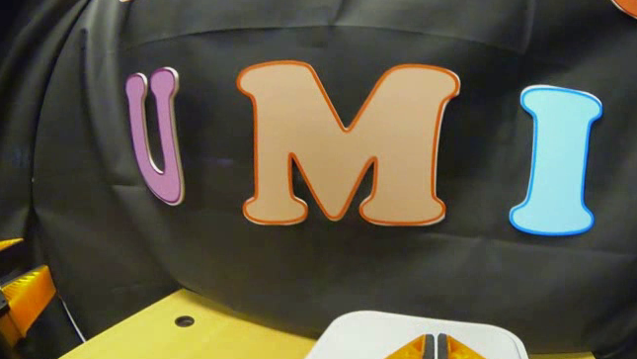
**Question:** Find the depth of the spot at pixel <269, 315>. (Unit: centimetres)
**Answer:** 65.5 centimetres from the camera.

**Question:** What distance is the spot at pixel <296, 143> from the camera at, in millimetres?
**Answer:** Roughly 510 millimetres from the viewpoint.

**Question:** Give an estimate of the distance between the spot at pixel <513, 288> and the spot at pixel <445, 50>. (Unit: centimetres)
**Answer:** That's roughly 47.9 centimetres.

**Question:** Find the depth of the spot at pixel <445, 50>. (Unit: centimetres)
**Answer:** The depth is 43.8 centimetres.

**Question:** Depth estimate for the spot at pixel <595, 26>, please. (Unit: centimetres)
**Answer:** The depth is 35.2 centimetres.

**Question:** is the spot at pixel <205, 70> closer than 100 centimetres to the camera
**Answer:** Yes.

